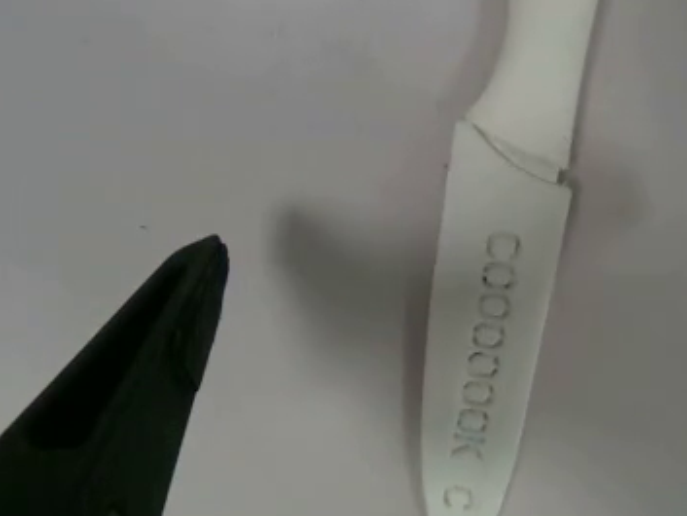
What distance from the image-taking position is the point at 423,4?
0.392ft

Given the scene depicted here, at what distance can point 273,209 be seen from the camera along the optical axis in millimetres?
135

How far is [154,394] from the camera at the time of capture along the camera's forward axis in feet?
0.30

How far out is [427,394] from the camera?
0.444ft

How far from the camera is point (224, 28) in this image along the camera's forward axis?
127 mm

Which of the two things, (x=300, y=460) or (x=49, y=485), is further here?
(x=300, y=460)

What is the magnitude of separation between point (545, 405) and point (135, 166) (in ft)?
0.33

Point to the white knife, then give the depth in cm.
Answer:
[489,370], 12.9 cm

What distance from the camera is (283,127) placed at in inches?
5.12

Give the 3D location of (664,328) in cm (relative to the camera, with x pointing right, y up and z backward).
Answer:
(6.8, -1.5, -12.7)

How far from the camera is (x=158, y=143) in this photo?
135mm

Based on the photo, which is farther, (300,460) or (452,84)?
(300,460)

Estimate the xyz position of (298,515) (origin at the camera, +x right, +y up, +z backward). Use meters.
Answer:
(-0.010, -0.061, -0.153)

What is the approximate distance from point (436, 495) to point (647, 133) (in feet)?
0.29

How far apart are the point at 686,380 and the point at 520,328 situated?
0.04 meters

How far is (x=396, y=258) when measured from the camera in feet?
0.44

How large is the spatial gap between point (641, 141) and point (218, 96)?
8.3 centimetres
